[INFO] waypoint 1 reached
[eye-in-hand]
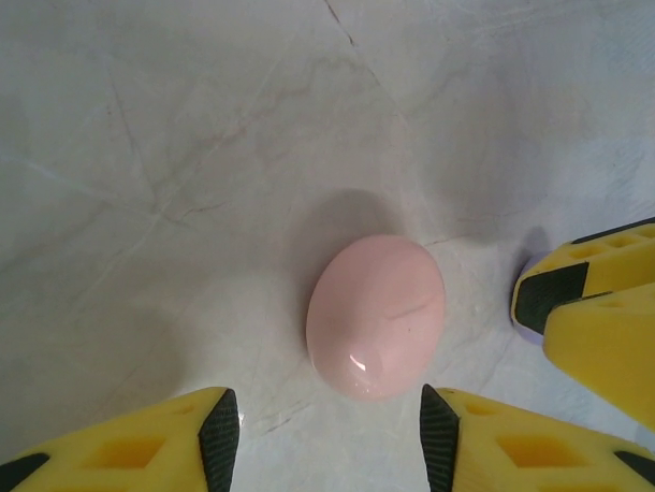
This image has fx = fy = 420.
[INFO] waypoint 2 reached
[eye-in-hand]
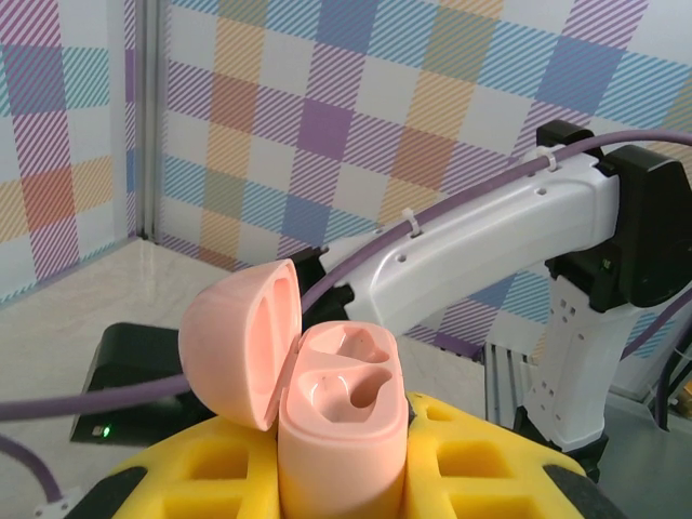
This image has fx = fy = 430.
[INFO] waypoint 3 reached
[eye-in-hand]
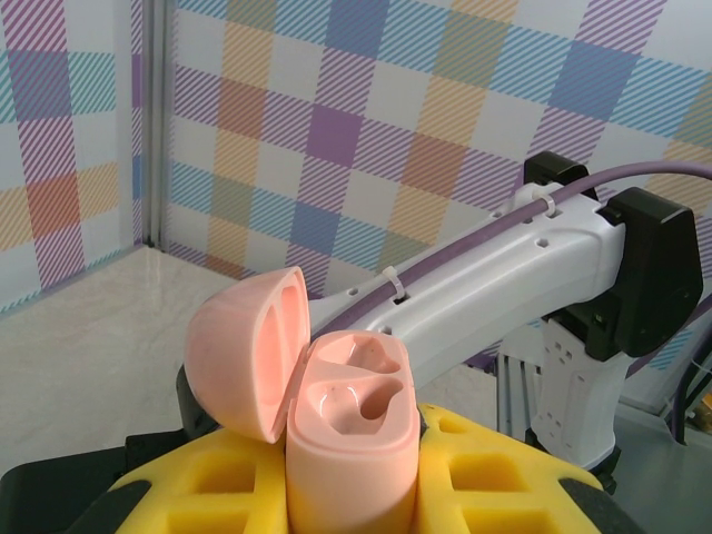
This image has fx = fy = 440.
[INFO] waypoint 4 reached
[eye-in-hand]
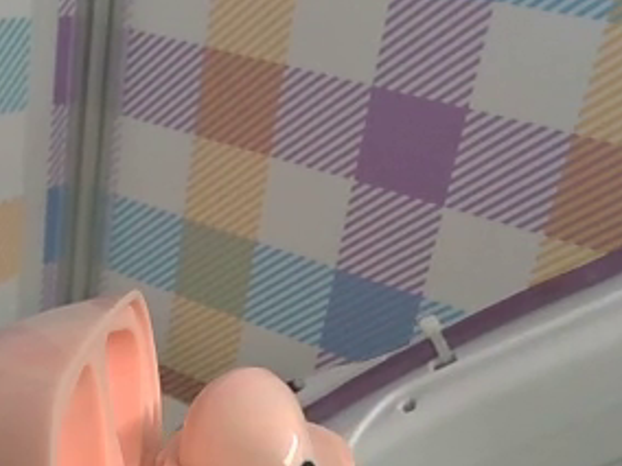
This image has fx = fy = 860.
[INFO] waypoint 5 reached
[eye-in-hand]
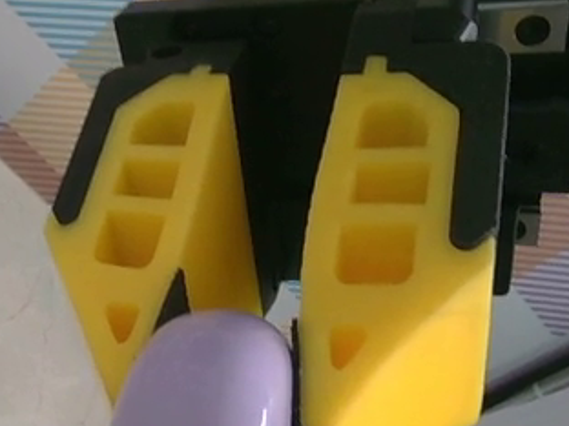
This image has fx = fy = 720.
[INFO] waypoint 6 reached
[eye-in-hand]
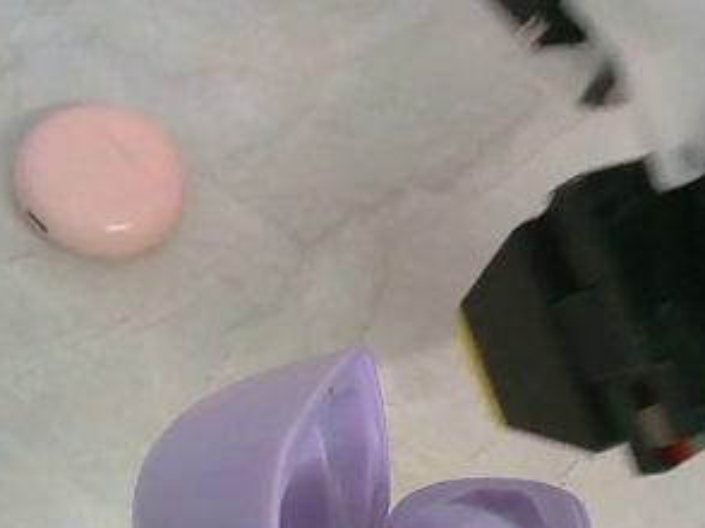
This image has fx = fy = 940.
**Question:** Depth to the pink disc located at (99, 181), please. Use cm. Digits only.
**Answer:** 29.5

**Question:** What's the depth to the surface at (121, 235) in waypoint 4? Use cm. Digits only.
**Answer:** 93.9

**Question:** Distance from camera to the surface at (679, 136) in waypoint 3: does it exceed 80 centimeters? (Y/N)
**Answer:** N

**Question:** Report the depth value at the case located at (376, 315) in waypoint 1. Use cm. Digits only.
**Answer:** 11.1

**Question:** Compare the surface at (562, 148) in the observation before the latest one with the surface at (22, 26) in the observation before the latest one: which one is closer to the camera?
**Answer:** surface at (562, 148) in the observation before the latest one

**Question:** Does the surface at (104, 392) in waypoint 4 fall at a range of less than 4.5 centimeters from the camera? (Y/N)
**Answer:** N

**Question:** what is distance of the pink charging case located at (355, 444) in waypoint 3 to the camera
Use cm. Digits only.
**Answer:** 6.3

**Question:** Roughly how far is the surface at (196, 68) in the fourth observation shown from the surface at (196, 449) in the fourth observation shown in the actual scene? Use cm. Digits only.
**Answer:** 79.8

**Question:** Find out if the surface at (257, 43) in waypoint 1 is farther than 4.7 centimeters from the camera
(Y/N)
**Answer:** Y

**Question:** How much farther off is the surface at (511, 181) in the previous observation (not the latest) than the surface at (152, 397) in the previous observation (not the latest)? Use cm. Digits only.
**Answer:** 7.5

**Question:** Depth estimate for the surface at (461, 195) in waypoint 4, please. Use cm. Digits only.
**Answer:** 76.7

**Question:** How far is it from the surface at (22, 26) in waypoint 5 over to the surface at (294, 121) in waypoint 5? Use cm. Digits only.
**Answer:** 54.1

